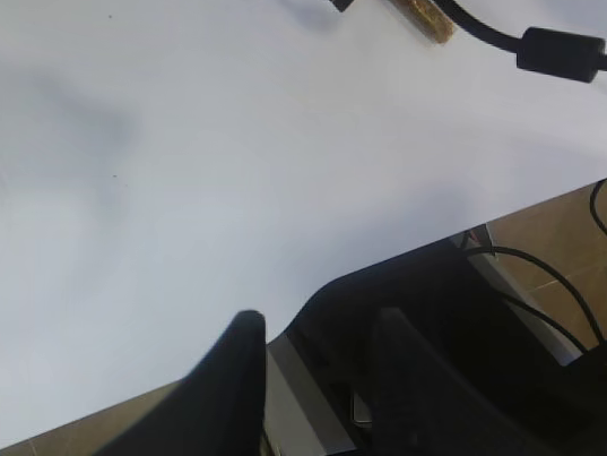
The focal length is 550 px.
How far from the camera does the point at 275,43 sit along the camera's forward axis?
33.0 cm

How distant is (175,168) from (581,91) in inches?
10.79

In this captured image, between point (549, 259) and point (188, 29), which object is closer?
point (188, 29)

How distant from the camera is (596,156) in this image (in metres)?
0.384

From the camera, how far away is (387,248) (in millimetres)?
366

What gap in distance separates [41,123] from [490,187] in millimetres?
281

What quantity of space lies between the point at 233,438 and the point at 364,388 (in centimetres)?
62.6

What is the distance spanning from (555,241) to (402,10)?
42.86 inches

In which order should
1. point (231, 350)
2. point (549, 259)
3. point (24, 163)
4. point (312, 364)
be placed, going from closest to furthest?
point (231, 350) → point (24, 163) → point (312, 364) → point (549, 259)

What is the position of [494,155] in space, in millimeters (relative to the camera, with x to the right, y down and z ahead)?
(128, -48, 370)

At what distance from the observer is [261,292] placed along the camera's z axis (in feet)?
1.161

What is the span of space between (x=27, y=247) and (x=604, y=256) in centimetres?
131.8

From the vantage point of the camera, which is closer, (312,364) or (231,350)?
(231,350)

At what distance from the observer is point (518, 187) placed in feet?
1.236

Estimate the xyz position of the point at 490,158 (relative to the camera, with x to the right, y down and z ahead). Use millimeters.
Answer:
(125, -46, 369)

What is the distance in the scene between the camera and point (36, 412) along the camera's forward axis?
0.339m

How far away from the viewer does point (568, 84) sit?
0.371m

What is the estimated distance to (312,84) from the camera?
33.9 cm

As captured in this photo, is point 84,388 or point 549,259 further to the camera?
point 549,259

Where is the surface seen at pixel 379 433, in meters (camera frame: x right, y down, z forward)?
(0.015, 0.040, 0.112)

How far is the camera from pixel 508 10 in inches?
13.98

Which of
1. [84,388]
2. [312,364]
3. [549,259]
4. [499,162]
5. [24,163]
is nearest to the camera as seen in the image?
[24,163]

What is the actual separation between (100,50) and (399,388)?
28.5 cm
